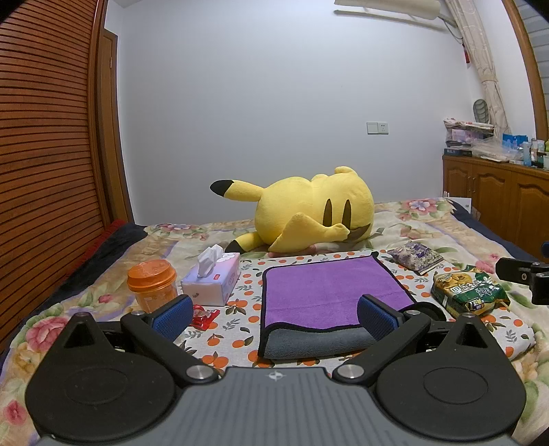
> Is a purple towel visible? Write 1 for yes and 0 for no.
1
